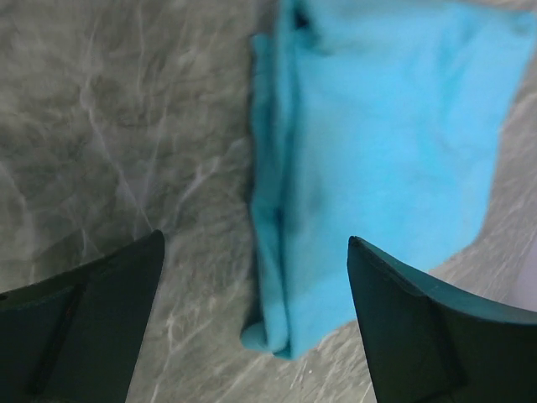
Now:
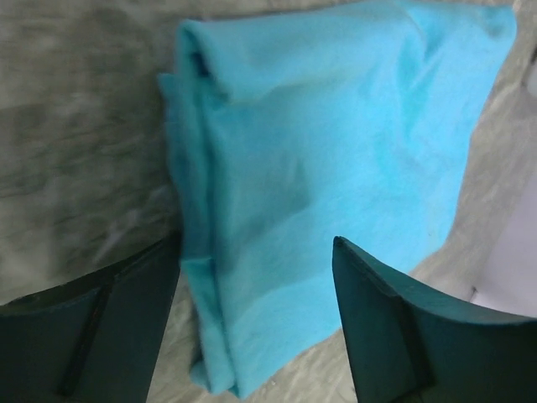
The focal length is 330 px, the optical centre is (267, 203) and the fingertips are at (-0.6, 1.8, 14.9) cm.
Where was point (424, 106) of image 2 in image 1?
[459, 94]
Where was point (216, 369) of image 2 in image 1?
[275, 320]
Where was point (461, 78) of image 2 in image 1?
[489, 72]
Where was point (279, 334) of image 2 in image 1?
[331, 297]
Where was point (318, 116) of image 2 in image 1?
[375, 83]
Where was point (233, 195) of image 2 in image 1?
[308, 138]
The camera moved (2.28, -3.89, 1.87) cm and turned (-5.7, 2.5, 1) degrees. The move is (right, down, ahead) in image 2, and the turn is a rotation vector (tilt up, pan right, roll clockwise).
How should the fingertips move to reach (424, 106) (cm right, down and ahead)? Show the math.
Same point in image 1: (459, 94)
Lens distortion: small
With the camera's turn undone = (459, 94) rotated by (5.7, -2.5, -1) degrees = (445, 56)
Disparity in y = 56 − 106 = -50 px
Pixels from centre = 56 − 203 = -147 px
Depth = (focal length × move down − pixels from centre × move ahead) ÷ disparity = (330 × (-3.89) − (-147) × 1.87) ÷ (-50) = (-1283.7 − (-274.89)) ÷ (-50) = -1008.81 ÷ (-50) = 20.2 cm
Right of the camera ≈ 9.8 cm
Down from the camera ≈ -6.1 cm
Offset = (right, down, depth) − fingertips = (9.8, -6.1, 20.2) − (-0.6, 1.8, 14.9) = (10.4, -7.9, 5.3) cm
Between the fingers? no
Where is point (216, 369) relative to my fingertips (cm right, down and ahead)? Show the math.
Same point in image 1: (275, 320)
Lens distortion: small
With the camera's turn undone = (275, 320) rotated by (5.7, -2.5, -1) degrees = (262, 284)
Disparity in y = 284 − 369 = -85 px
Pixels from centre = 284 − 203 = 81 px
Depth = (focal length × move down − pixels from centre × move ahead) ÷ disparity = (330 × (-3.89) − 81 × 1.87) ÷ (-85) = (-1283.7 − 151.47) ÷ (-85) = -1435.17 ÷ (-85) = 16.9 cm
Right of the camera ≈ -2.6 cm
Down from the camera ≈ 8.7 cm
Offset = (right, down, depth) − fingertips = (-2.6, 8.7, 16.9) − (-0.6, 1.8, 14.9) = (-2.0, 6.9, 2.0) cm
Between the fingers? no
